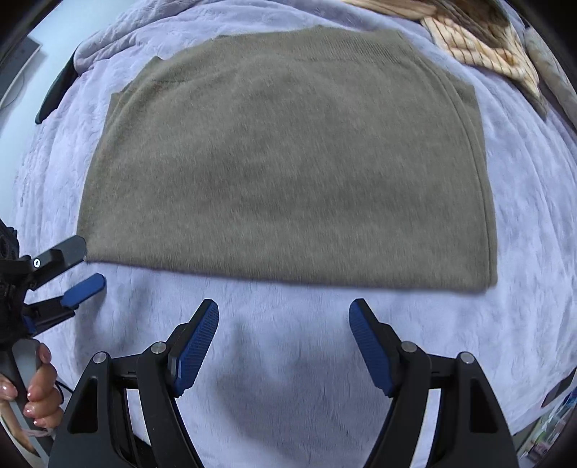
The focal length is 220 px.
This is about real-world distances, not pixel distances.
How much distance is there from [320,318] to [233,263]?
7.0 cm

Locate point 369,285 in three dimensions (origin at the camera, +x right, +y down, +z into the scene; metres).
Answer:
(0.057, 0.026, 0.137)

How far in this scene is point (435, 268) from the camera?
131mm

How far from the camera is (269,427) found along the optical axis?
0.13 metres

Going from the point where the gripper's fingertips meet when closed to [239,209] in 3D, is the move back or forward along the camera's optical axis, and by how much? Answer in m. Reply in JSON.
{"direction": "forward", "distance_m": 0.027}

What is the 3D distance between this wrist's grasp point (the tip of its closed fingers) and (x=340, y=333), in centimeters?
4.4

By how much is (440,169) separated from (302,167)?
4.37 inches

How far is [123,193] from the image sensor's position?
0.589 feet

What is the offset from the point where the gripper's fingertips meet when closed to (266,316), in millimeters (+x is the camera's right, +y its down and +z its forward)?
(-12, 12, 17)

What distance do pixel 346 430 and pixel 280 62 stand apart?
0.33m

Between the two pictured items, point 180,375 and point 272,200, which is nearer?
point 180,375

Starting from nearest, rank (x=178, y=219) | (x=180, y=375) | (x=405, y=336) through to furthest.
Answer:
(x=180, y=375) < (x=405, y=336) < (x=178, y=219)

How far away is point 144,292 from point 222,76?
0.23 metres

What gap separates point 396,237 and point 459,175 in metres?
0.08

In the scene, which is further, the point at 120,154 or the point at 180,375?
the point at 120,154

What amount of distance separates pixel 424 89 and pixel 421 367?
9.04 inches

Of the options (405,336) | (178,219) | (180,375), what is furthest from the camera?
(178,219)

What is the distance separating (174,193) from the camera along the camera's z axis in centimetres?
16.7

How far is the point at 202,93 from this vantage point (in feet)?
0.58

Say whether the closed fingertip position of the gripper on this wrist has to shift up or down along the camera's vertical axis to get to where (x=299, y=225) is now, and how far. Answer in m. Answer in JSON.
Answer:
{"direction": "up", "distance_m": 0.050}

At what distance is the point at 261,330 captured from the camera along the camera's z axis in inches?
5.73

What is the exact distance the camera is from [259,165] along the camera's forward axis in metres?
0.15

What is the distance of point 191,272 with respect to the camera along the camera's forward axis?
0.516 feet

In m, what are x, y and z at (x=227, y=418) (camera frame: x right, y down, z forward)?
(-0.044, 0.137, 0.134)

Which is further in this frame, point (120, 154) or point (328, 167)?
point (120, 154)

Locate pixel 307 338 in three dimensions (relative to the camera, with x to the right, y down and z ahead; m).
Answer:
(0.016, 0.062, 0.140)

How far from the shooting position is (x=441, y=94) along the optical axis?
13.8 cm
